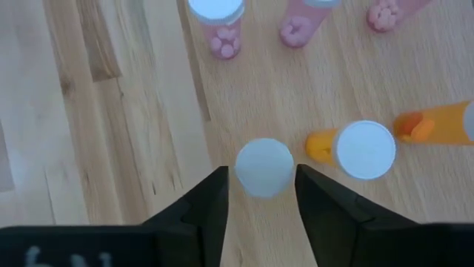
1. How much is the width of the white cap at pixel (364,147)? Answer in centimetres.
approx. 3 cm
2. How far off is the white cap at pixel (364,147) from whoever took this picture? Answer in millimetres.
approx. 105 mm
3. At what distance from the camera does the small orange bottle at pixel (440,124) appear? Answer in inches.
approx. 5 in
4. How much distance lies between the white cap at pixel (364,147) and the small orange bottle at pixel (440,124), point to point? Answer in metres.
approx. 0.07 m
